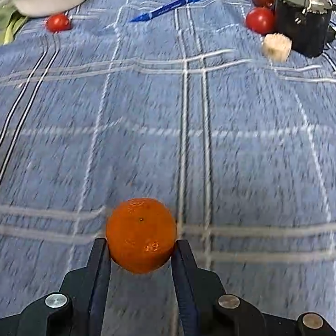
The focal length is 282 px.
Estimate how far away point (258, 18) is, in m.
0.235
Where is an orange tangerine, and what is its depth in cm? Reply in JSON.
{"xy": [141, 236], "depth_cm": 11.0}
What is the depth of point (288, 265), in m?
0.127
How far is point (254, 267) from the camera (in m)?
0.132
